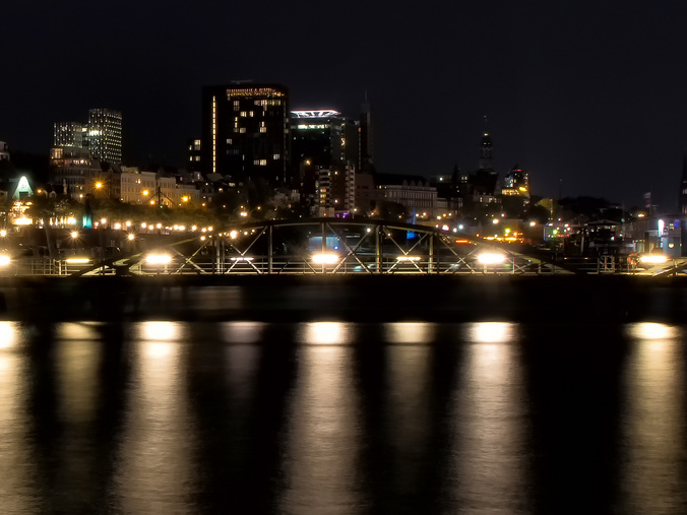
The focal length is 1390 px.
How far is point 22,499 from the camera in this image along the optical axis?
19.9 m

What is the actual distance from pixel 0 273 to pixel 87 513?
5670cm

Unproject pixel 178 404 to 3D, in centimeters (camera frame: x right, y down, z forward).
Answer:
(-396, 352, 3300)

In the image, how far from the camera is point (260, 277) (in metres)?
75.6

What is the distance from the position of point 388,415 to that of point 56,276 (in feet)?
140

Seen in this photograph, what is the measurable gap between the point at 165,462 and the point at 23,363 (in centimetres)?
2180

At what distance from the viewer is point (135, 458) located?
24.3 metres

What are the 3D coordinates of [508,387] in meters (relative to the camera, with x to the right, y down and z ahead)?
(4.37, 3.48, 38.02)

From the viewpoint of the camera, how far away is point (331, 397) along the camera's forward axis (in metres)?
34.6

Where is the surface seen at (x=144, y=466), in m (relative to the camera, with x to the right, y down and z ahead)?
(-3.36, 3.53, 23.27)

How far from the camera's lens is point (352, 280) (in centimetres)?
7482

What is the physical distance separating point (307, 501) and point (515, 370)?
24.2 metres

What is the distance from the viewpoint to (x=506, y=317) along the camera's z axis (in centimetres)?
7364

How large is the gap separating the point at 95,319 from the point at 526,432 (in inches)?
1760

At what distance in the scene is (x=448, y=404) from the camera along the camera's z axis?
33483mm

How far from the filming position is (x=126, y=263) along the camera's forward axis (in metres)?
75.9

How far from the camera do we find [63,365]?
43.6m
